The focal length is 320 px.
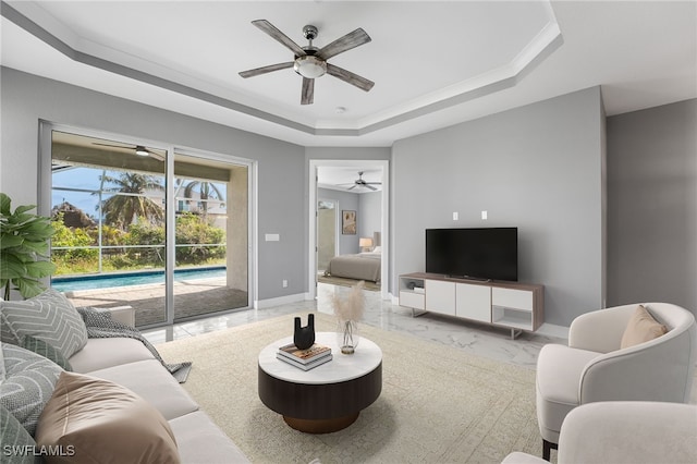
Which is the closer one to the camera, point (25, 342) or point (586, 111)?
point (25, 342)

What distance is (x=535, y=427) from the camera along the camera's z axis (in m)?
1.88

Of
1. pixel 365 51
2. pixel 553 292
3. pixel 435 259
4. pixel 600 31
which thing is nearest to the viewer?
pixel 600 31

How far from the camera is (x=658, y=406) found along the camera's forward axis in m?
0.85

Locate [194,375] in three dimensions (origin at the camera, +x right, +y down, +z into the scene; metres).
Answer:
(-1.23, 1.14, 2.56)

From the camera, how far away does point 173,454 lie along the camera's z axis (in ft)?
2.78

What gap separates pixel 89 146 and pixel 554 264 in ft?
17.5

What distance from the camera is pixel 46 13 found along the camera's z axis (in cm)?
247

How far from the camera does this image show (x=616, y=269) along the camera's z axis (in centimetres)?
391

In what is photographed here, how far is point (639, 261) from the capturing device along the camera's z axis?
12.3ft

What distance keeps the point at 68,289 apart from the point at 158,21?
295cm

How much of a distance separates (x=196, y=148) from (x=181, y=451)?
3.90 metres

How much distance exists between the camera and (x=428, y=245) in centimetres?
446

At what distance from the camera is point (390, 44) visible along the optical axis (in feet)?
9.44

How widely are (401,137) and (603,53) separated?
107 inches

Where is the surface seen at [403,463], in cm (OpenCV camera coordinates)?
(28, 116, 160)

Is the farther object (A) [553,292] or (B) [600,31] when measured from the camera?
(A) [553,292]

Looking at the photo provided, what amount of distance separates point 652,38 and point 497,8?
1.22 metres

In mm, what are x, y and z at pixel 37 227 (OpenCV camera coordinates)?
(-2586, -41, 2660)

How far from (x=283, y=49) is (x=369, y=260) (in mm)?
5070

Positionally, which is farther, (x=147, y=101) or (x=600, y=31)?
(x=147, y=101)

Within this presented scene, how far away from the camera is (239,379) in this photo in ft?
8.13

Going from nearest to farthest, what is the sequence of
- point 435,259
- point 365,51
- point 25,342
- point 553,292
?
1. point 25,342
2. point 365,51
3. point 553,292
4. point 435,259
